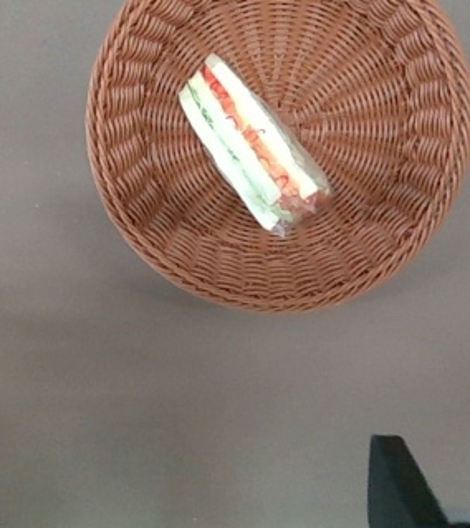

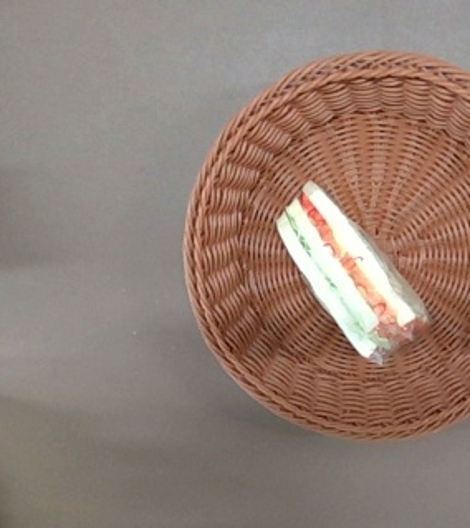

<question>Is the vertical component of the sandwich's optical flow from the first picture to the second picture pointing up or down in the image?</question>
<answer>Down</answer>
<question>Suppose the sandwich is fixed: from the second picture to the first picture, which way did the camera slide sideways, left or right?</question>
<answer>Right</answer>
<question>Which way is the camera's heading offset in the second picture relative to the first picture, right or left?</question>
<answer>Left</answer>
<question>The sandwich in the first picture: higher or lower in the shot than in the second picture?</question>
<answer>Higher</answer>
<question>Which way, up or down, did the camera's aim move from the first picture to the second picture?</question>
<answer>Up</answer>
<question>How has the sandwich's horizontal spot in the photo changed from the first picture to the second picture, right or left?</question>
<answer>Right</answer>
